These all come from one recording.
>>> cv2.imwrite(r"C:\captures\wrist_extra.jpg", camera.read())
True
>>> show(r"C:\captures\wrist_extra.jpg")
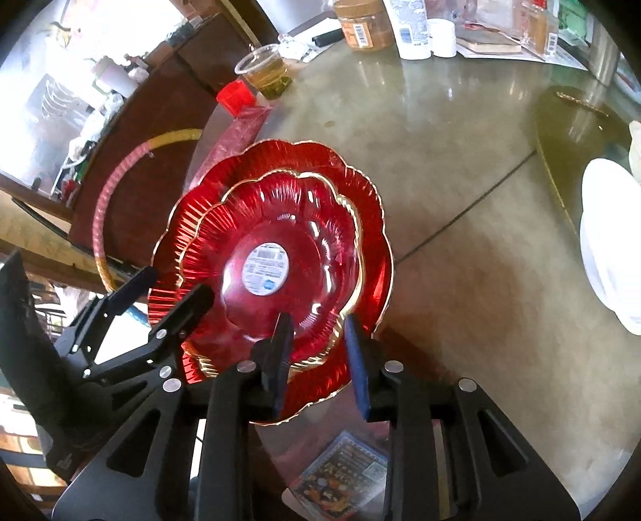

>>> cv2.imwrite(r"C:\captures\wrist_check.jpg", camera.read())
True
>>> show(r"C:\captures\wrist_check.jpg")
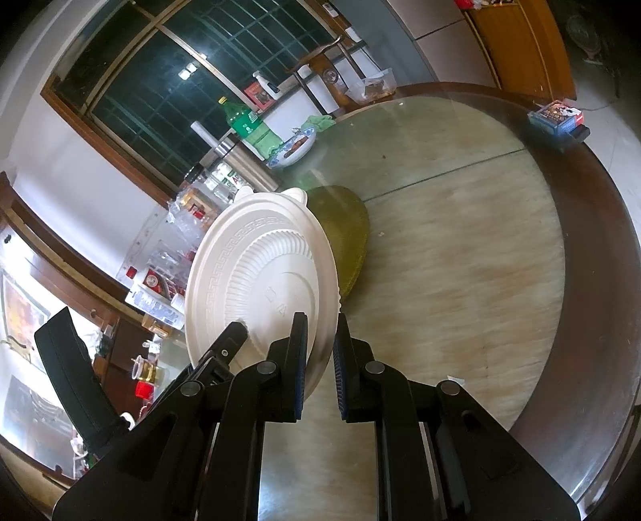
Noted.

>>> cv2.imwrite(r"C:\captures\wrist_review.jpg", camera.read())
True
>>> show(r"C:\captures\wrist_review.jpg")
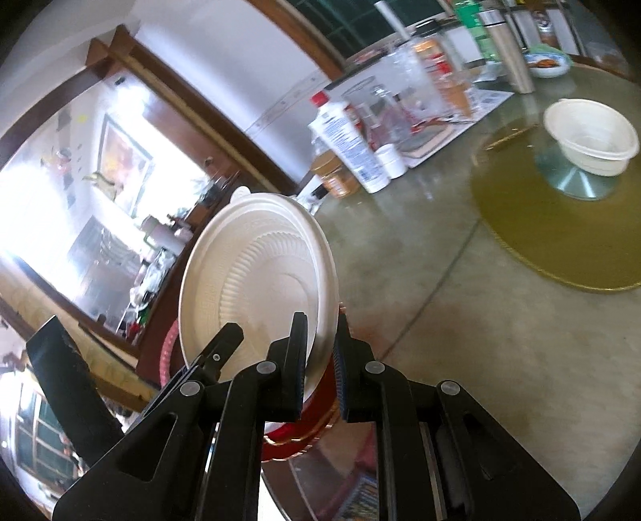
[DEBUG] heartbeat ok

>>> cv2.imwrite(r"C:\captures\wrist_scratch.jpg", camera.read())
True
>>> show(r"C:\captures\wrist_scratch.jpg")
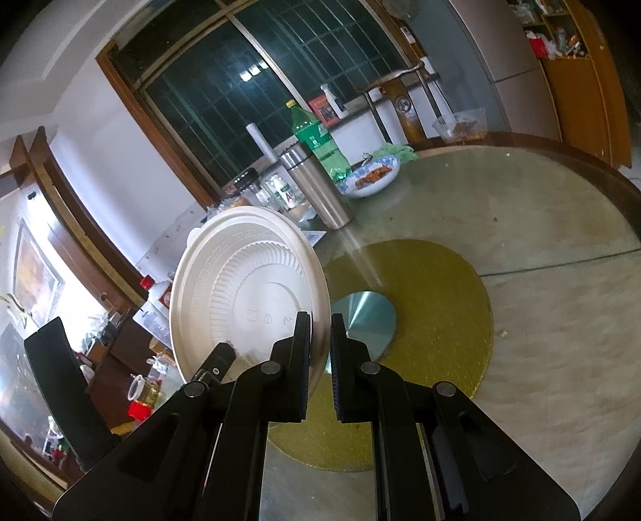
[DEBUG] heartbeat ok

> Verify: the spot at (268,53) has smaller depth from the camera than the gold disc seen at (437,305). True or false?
false
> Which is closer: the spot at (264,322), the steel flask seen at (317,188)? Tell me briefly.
The spot at (264,322).
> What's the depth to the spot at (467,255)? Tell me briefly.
Roughly 0.287 metres from the viewpoint.
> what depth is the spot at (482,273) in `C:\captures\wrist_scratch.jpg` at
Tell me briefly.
0.253 metres from the camera.
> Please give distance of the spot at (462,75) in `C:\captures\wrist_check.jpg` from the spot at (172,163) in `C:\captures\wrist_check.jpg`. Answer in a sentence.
I get 2.011 metres.
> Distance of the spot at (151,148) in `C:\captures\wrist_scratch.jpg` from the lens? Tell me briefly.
Somewhere near 1.273 metres.
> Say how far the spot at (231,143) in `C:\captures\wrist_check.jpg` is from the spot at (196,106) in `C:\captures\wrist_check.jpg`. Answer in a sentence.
The distance is about 1.367 metres.
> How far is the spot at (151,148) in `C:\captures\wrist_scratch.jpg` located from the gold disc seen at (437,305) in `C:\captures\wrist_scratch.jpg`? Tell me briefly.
1.822 metres
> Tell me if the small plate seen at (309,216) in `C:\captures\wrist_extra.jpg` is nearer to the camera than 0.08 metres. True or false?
false
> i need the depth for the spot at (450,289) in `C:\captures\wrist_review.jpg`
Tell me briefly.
0.242 metres, roughly.
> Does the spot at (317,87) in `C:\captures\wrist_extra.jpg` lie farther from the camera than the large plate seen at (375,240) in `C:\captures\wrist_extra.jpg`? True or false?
true
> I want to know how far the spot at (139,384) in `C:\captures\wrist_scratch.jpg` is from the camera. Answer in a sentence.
The camera is 0.418 metres from the spot at (139,384) in `C:\captures\wrist_scratch.jpg`.
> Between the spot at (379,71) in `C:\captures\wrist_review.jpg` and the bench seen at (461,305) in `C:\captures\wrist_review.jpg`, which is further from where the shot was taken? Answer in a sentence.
The spot at (379,71) in `C:\captures\wrist_review.jpg` sits farther back.
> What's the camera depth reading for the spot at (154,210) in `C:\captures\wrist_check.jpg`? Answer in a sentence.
I'd say 1.484 metres.
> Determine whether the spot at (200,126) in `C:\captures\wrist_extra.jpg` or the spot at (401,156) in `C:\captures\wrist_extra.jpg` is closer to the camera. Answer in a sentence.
The spot at (401,156) in `C:\captures\wrist_extra.jpg` is closer to the camera.
